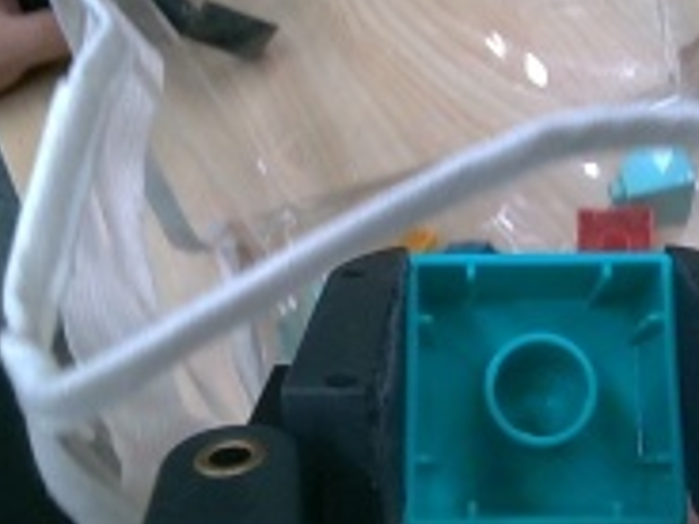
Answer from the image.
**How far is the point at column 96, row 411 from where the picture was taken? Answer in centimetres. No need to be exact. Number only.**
13

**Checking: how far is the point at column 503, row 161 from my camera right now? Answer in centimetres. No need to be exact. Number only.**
14

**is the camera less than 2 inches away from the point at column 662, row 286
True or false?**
False.

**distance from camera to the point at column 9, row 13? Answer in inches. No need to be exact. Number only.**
17

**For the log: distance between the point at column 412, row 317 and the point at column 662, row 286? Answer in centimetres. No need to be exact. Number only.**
3

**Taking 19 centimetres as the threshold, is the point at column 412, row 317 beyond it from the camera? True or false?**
False.

